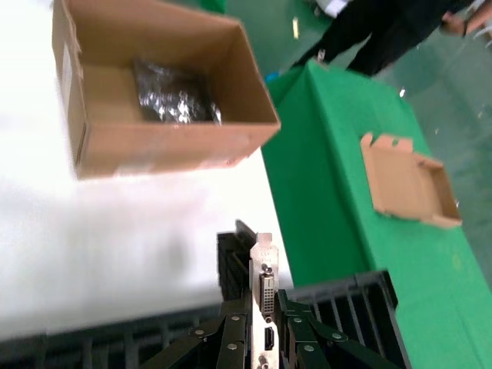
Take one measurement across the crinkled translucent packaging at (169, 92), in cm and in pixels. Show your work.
True size ≈ 15.3 cm
Endpoints: (138, 89), (210, 97)
Apparent size = √((210 - 138)² + (97 - 89)²) = 72 px
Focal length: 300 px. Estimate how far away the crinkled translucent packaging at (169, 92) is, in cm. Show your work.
Depth = focal length × true size / apparent size = 300 × 15.3 / 72 = 63.8 cm
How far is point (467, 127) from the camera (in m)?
4.032
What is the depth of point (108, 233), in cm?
45.8
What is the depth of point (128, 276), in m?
0.449
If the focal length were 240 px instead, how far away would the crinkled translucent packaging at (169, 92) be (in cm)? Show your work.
Depth = focal length × true size / apparent size = 240 × 15.3 / 72 = 51.0 cm
